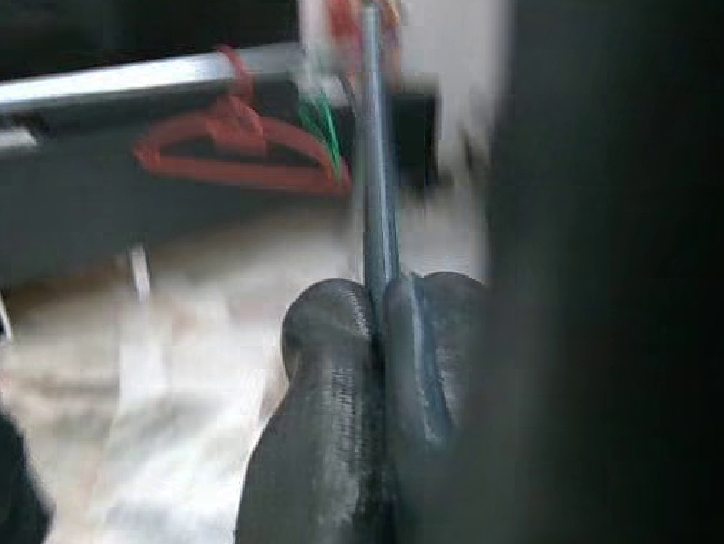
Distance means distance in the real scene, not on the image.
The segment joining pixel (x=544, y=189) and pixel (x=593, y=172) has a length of 0.6 centimeters.
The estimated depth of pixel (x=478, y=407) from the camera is 7.0 centimeters.
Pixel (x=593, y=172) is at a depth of 6.7 centimeters.
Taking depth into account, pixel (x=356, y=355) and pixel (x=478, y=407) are 1.8 centimeters apart.
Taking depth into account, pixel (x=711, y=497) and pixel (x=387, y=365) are 3.9 centimeters apart.
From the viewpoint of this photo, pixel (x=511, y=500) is 6.6 centimeters away.
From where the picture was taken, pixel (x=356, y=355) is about 7.9 centimeters away.
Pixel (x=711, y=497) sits 6.6 centimeters from the camera.
